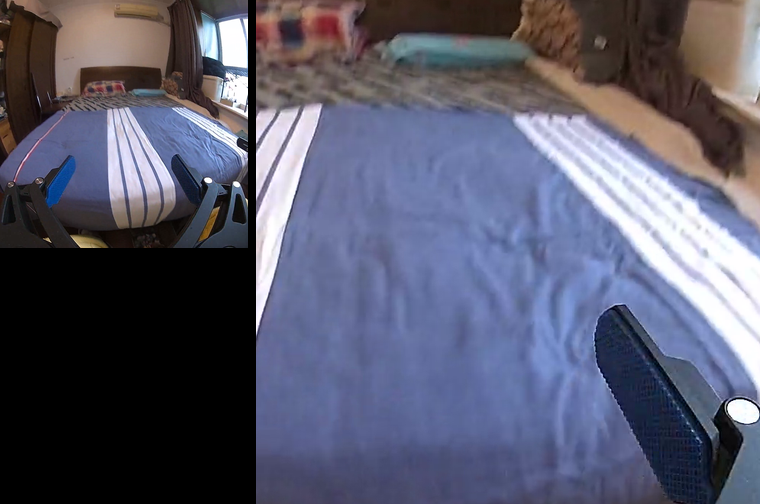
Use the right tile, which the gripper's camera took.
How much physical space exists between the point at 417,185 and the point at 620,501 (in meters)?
0.517

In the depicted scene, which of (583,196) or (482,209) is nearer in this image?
(482,209)

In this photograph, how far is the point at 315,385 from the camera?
0.329 meters

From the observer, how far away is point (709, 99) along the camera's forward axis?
1.173 m

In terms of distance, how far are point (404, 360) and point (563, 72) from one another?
60.50 inches

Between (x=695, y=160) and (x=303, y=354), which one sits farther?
(x=695, y=160)

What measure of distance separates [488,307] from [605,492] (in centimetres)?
20.8

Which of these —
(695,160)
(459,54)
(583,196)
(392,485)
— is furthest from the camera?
(459,54)

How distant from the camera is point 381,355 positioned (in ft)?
1.212

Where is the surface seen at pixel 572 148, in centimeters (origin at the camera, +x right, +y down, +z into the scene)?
(13.8, -21.1, 95.9)

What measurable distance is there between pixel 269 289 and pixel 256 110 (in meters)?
0.747

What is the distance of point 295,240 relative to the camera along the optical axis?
0.501m

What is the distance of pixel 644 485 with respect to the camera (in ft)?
1.079

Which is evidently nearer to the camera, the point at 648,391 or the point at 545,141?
the point at 648,391

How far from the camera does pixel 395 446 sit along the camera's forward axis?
0.307m

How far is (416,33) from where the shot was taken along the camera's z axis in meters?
1.838

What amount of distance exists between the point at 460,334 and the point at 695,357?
229 mm

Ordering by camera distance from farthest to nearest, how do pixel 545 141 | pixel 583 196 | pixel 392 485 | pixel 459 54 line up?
pixel 459 54
pixel 545 141
pixel 583 196
pixel 392 485

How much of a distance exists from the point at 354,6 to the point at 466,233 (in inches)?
60.97

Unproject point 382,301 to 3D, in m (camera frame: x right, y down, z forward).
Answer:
(-0.115, 0.048, 0.430)

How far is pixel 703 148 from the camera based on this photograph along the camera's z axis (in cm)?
118.7

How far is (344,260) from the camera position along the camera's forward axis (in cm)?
48.4

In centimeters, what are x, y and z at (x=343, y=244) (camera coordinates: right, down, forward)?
(-18.6, -0.7, 51.4)
